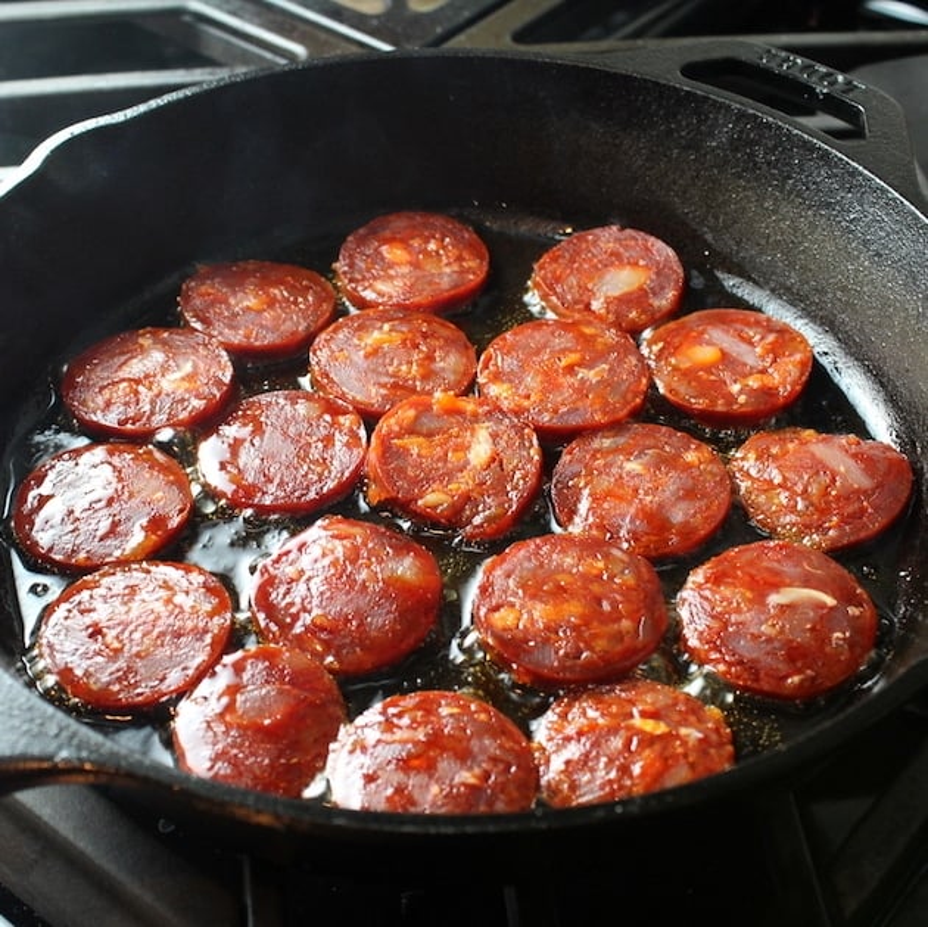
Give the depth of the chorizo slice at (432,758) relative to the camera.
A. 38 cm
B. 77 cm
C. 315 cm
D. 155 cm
A
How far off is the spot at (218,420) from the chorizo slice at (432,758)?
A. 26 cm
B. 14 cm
B
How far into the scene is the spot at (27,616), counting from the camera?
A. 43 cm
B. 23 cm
A
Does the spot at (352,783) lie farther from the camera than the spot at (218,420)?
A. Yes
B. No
B
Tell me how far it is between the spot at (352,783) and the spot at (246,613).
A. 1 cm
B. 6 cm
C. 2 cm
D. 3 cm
B
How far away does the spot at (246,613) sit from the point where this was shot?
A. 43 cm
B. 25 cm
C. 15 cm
A
